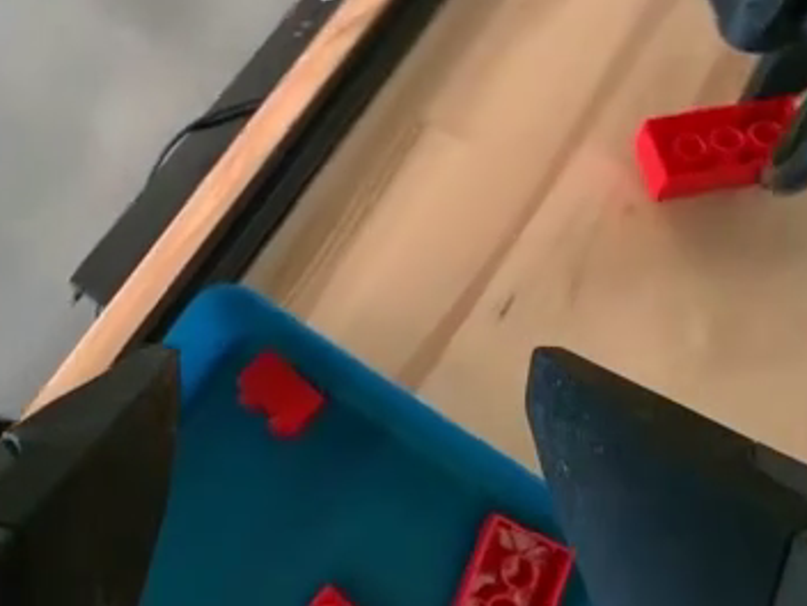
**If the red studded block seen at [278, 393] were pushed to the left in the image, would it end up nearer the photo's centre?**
no

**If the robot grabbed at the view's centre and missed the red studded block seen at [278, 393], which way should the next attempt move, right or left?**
left

